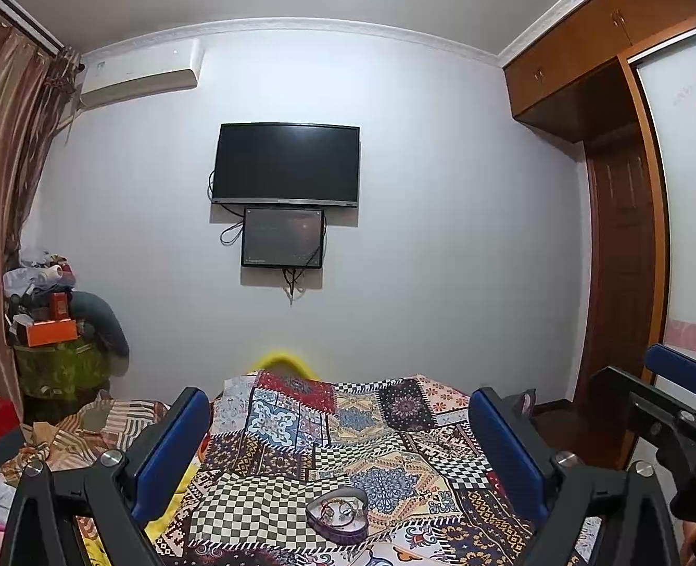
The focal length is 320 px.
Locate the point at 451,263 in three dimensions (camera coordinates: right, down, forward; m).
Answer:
(0.579, -0.111, 1.725)

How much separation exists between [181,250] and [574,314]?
8.474ft

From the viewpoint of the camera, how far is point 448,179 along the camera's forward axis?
1702 mm

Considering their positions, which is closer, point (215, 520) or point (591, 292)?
point (215, 520)

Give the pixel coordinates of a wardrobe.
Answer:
(615,257)

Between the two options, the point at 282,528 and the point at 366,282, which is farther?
the point at 366,282

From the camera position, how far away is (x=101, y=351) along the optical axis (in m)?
1.33

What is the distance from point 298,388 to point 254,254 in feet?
2.58

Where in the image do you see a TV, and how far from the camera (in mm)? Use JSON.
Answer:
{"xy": [287, 164], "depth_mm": 1500}

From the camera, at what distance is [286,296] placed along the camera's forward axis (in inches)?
63.10

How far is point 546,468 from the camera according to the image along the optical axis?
62 mm

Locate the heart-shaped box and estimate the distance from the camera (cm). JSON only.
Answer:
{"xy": [339, 515], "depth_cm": 39.3}

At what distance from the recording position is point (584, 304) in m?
1.85

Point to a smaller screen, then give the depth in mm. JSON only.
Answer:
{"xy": [282, 237], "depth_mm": 1515}

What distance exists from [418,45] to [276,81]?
0.97 meters

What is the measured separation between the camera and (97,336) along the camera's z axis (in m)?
1.27

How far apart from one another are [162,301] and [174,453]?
1.69 meters

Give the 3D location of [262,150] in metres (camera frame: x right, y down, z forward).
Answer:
(-0.426, -0.671, 1.477)

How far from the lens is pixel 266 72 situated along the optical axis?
151.6 cm

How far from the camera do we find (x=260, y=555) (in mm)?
306

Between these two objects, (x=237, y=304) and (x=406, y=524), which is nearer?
(x=406, y=524)
